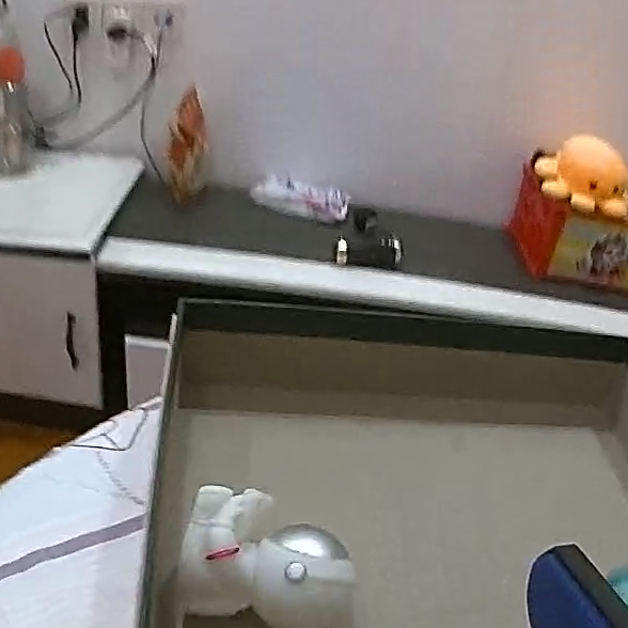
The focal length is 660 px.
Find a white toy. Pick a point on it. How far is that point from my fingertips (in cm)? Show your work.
Where the fingertips would meet: pixel (249, 533), depth: about 13.1 cm
White toy: pixel (293, 576), depth: about 22.8 cm
Ahead = object depth - fingertip depth = 22.8 - 13.1 = 9.7 cm
Right of the fingertips: about 1.6 cm
Down from the fingertips: about 4.2 cm
Total distance = sqrt(ahead^2 + right^2 + down^2) = sqrt(9.7^2 + 1.6^2 + 4.2^2) = 10.7 cm
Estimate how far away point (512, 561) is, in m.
0.291
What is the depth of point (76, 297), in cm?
110.8
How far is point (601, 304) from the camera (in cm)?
112.9
